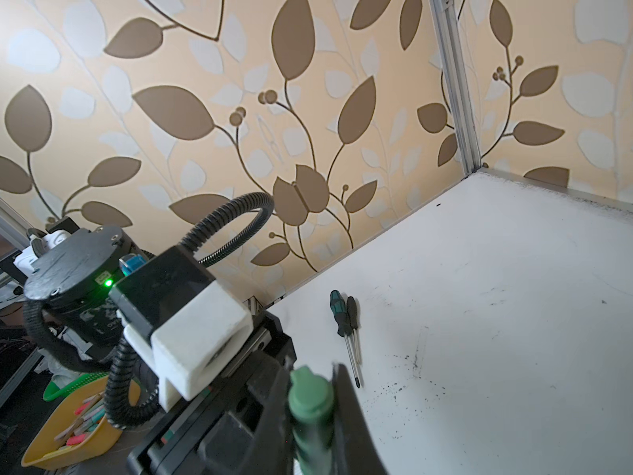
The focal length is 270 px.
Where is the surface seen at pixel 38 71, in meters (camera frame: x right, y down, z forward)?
(-0.511, -0.286, 0.468)

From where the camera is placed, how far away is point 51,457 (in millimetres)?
568

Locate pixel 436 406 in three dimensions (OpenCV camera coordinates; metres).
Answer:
(0.166, 0.219, 0.378)

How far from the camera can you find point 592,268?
16.38 inches

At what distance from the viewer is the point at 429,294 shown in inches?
20.31

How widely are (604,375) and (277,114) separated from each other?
659mm

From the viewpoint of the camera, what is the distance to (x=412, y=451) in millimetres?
354

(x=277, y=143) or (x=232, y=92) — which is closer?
(x=232, y=92)

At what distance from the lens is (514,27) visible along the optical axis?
500 millimetres

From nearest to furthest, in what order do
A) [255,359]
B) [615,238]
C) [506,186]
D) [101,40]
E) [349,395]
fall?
1. [349,395]
2. [255,359]
3. [615,238]
4. [101,40]
5. [506,186]

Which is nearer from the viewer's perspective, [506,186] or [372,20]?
[372,20]

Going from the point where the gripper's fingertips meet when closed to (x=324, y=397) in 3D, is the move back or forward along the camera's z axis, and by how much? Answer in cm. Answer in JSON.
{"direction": "back", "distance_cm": 2.3}

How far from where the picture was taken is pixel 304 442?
74mm

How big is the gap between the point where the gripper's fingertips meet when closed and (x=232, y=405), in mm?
72

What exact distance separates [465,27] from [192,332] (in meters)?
0.779

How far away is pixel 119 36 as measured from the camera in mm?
478

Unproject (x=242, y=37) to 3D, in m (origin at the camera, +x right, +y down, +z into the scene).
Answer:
(-0.152, -0.384, 0.530)

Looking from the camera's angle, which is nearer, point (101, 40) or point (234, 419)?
point (234, 419)

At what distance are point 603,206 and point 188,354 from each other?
0.685m

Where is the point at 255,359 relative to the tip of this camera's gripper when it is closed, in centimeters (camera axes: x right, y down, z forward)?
(-3.3, 2.0, 6.5)

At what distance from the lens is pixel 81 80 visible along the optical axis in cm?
48.9

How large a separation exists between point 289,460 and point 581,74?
660 mm

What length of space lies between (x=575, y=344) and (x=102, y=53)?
877mm

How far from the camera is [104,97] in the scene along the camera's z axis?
1.667 ft

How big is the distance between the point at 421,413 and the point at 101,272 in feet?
1.350

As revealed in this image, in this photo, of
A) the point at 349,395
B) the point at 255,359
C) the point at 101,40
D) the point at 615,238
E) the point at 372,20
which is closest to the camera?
the point at 349,395

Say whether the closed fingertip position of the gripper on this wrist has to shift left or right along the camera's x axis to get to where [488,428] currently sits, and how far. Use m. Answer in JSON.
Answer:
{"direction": "right", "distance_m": 0.213}
